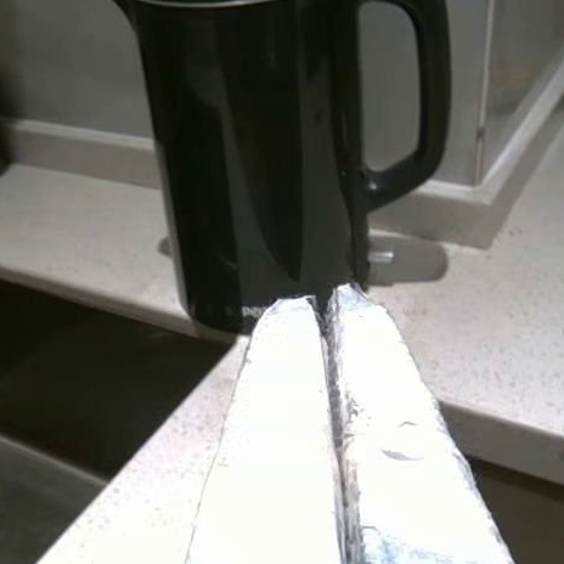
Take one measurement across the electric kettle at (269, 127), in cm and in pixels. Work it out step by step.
Actual size ~ 18.9 cm
Endpoints: (155, 154), (451, 85)
Size in the image = sqrt((451 - 155)**2 + (154 - 85)**2) = 304 px
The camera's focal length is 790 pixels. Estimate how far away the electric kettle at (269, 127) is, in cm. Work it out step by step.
Depth = focal length * actual size / size in the image = 790 * 18.9 / 304 = 49.1 cm
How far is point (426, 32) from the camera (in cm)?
45.9
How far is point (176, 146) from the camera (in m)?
0.49
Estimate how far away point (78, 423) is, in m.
0.73
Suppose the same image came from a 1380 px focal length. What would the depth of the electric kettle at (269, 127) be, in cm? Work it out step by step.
Depth = focal length * actual size / size in the image = 1380 * 18.9 / 304 = 85.8 cm
